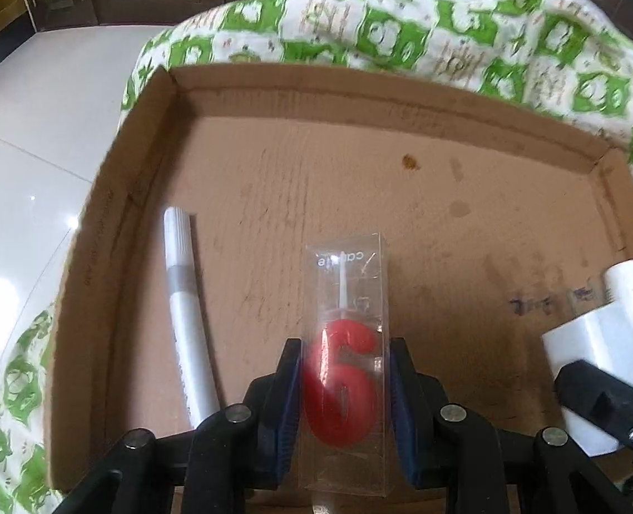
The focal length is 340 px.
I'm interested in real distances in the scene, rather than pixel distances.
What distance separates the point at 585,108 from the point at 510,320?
0.522 ft

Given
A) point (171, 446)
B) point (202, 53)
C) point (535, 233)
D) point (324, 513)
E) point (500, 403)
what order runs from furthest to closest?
point (202, 53) > point (535, 233) > point (500, 403) > point (324, 513) > point (171, 446)

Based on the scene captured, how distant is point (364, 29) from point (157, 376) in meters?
0.222

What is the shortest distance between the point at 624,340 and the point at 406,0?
0.228 meters

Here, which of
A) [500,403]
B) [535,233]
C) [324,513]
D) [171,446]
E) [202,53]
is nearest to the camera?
[171,446]

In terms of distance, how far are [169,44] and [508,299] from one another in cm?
28.2

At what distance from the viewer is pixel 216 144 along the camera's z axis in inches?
6.82

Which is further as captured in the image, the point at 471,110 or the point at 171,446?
the point at 471,110

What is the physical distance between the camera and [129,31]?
109.8 cm

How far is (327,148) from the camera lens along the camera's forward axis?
0.579 ft

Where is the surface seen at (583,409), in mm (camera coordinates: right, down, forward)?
(91, 53, 82)

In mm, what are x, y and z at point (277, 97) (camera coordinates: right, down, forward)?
(-22, -87, 172)

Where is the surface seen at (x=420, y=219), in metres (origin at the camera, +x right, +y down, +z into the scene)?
(0.051, -0.019, 0.162)

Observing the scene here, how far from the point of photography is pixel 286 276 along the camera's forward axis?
144mm

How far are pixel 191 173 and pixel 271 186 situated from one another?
43 millimetres

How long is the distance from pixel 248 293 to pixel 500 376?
0.117 meters

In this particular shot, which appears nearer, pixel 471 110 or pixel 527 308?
pixel 527 308

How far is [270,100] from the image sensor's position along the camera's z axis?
0.568 ft

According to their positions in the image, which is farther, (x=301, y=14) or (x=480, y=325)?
(x=301, y=14)

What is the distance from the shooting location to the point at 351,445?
0.307 feet

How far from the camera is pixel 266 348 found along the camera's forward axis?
0.131m

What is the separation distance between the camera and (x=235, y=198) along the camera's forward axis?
0.159m

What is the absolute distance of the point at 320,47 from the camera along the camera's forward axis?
192 mm
